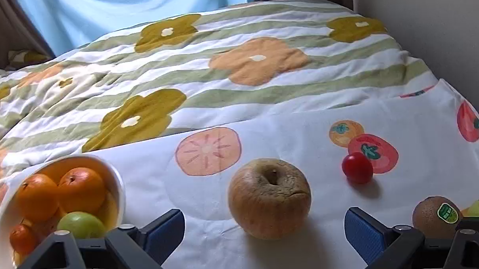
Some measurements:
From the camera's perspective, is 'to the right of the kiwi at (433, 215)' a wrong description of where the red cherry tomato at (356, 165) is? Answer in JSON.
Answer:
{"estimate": "yes"}
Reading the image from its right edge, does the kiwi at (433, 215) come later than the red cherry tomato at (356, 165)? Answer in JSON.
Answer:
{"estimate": "no"}
